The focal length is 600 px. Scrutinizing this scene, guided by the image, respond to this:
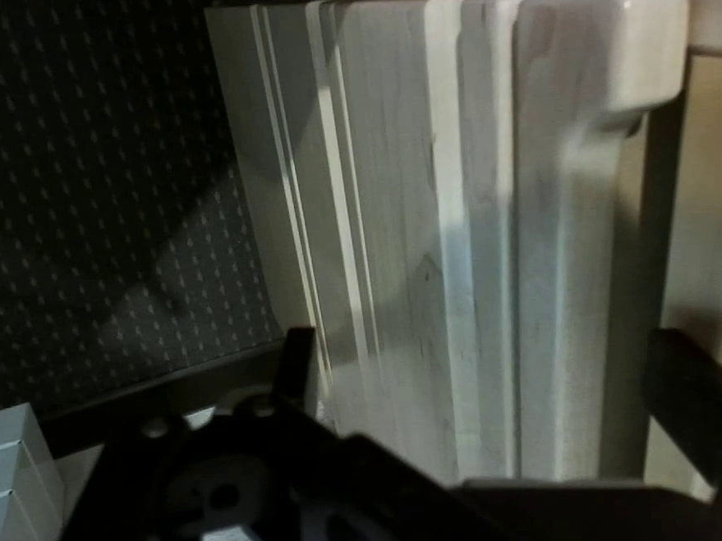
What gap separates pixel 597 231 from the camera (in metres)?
0.16

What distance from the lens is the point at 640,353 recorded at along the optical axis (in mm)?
183

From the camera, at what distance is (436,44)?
201 millimetres

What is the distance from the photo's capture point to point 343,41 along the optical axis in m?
0.28

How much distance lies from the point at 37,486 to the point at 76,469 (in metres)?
0.12

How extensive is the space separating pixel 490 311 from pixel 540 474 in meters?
0.06

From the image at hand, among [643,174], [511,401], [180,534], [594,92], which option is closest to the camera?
[180,534]

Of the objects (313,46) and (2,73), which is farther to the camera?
(2,73)

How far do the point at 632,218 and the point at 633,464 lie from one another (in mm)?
89

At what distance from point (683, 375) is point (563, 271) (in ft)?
0.14

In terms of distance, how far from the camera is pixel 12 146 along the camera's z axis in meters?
0.74

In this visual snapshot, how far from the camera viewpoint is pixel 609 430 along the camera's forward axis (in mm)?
193

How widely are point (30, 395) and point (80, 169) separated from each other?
335 mm

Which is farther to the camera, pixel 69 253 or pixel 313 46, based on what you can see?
pixel 69 253

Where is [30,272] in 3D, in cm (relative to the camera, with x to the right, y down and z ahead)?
(-43.1, 0.3, 79.8)

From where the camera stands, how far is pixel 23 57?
0.71 meters

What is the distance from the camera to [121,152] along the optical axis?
0.78 meters

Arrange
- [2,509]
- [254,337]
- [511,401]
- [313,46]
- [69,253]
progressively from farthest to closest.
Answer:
[254,337]
[69,253]
[2,509]
[313,46]
[511,401]

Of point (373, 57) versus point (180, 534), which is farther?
point (373, 57)

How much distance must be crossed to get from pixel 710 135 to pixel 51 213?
802mm

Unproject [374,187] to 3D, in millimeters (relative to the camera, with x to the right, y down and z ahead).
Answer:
(7, -40, 295)

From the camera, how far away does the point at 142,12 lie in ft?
2.40

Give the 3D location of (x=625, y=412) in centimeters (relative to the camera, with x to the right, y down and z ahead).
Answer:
(8.5, 4.6, 19.1)
